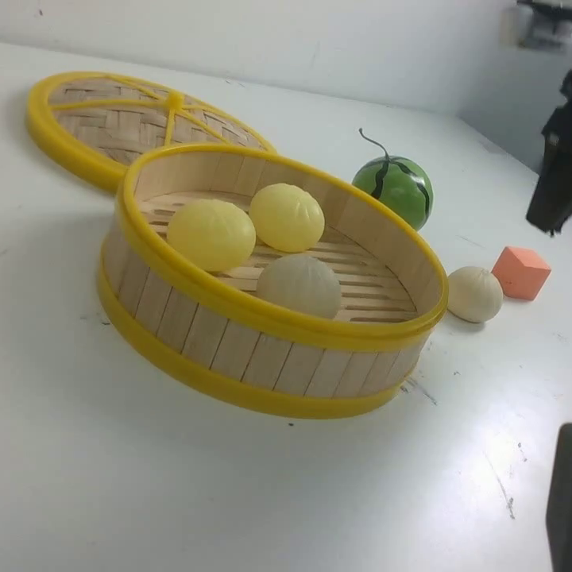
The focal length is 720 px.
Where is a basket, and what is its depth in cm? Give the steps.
Location: (282, 362)
Opposite edges: (113, 221), (422, 347)
Apparent size = √((422 - 113)² + (347 - 221)²) = 334 px
Physical size ≈ 19.8 cm
Distance = focal length × physical size / apparent size = 720 × 19.8 / 334 = 42.7 cm
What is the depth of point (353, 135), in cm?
90.3
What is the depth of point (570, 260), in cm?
82.6
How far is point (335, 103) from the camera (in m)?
0.99
